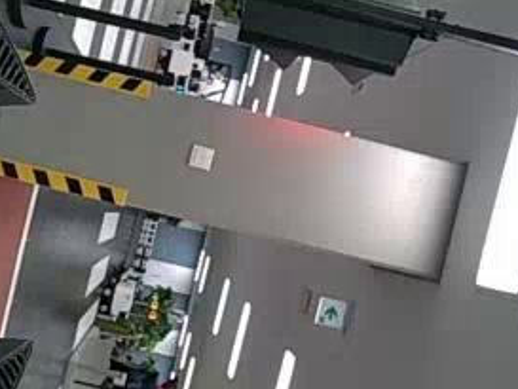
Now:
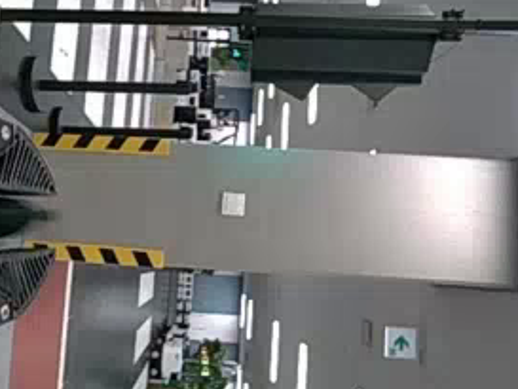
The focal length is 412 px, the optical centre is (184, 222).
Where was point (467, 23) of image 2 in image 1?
[446, 26]
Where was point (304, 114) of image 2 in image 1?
[294, 84]
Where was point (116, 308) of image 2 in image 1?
[75, 241]
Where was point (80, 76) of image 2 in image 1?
[73, 0]
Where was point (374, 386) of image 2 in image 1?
[301, 348]
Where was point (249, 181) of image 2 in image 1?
[221, 138]
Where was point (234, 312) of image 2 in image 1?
[191, 265]
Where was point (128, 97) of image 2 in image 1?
[120, 31]
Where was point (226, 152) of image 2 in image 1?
[204, 106]
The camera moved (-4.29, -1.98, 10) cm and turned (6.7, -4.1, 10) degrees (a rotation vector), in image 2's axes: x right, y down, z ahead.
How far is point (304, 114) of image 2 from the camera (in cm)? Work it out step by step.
In image 1: (294, 84)
Lens distortion: small
Corrected for the turn = (294, 84) rotated by (-6.7, 4.1, -10) degrees = (300, 114)
Shift in x = 300 - 304 = -4 px, too small to triangulate
Depth by eye ≈ 701.4 cm
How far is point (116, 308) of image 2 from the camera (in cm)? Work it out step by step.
In image 1: (75, 241)
Lens distortion: small
Corrected for the turn = (75, 241) rotated by (-6.7, 4.1, -10) degrees = (114, 305)
Shift in y = 305 - 308 = -3 px, too small to triangulate
Depth by eye ≈ 503.6 cm
